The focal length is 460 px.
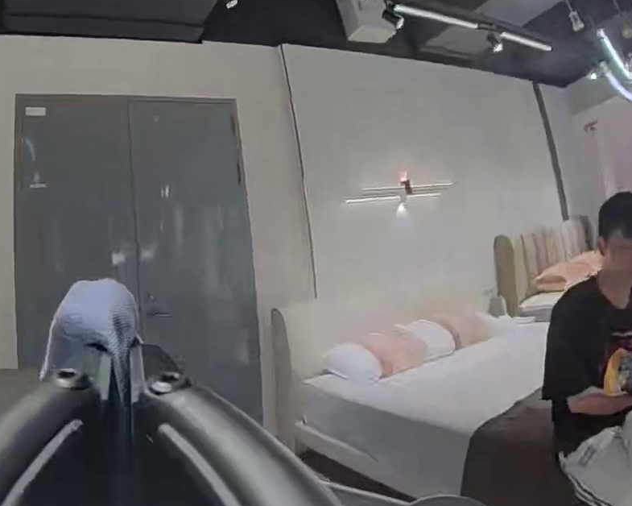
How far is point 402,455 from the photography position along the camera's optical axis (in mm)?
1965

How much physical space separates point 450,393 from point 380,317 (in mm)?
1042

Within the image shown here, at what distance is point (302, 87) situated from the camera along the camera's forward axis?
322.8 centimetres

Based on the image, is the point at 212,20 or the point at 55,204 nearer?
the point at 55,204

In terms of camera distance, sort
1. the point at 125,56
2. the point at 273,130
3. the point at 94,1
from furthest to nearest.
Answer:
1. the point at 273,130
2. the point at 125,56
3. the point at 94,1

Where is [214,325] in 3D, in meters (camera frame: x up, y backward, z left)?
(-0.443, -2.739, 0.590)

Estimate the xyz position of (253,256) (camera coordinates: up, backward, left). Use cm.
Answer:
(-2.3, -290.5, 39.2)

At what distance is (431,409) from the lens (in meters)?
1.952

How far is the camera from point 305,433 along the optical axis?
267.7 cm

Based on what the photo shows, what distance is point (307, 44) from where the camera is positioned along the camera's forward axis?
3336 millimetres

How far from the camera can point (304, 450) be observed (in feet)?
8.884

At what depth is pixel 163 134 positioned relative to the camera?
2637mm

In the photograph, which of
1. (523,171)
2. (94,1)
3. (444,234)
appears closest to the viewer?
(94,1)

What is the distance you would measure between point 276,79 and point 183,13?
0.875 metres

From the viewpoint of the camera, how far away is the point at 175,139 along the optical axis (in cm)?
268.1

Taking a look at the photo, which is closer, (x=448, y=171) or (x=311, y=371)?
(x=311, y=371)

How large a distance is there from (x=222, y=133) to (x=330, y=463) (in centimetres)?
213.4

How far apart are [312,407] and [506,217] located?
274.1 centimetres

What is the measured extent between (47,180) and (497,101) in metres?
4.356

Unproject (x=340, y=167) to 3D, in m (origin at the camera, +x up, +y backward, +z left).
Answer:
(0.597, -3.328, -0.191)

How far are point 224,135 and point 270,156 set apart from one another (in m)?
0.355

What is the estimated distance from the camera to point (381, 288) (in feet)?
10.953

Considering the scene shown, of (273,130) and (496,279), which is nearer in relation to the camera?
(273,130)
